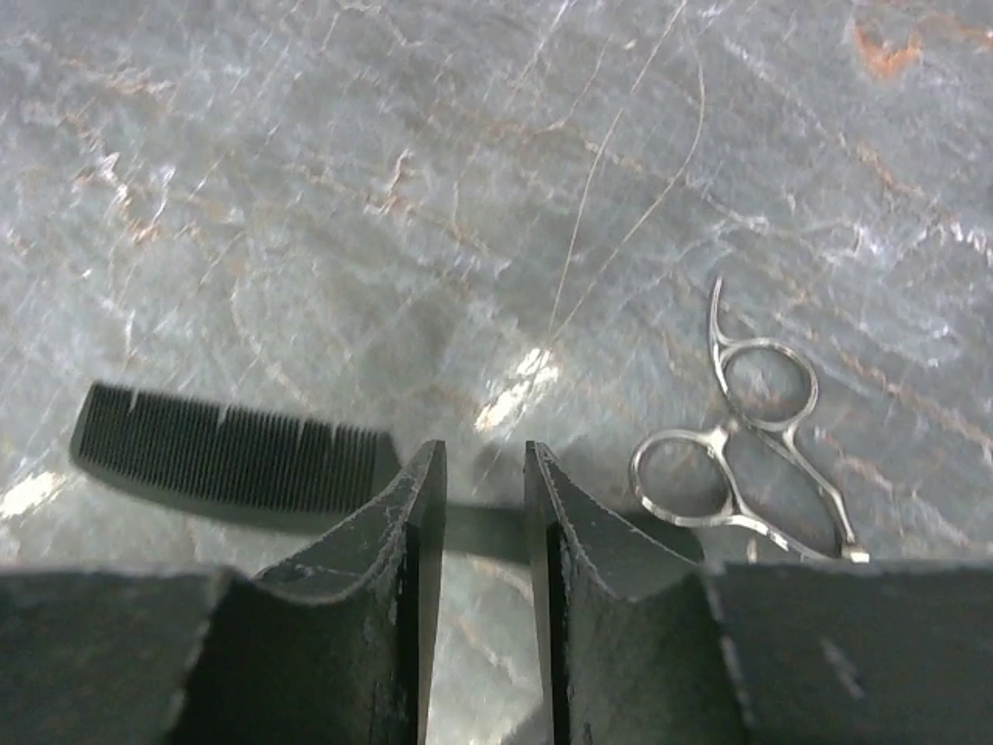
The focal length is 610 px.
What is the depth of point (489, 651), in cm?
17.0
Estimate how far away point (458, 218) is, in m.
0.183
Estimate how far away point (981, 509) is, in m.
0.146
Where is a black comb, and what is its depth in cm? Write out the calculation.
Location: (233, 464)
Edges: (224, 518), (243, 408)
Apparent size = √((243 - 224)² + (518 - 408)²) = 112 px
Real size ≈ 3.5 cm
Distance from the camera = focal length · real size / apparent size = 610 · 3.5 / 112 = 19.1 cm
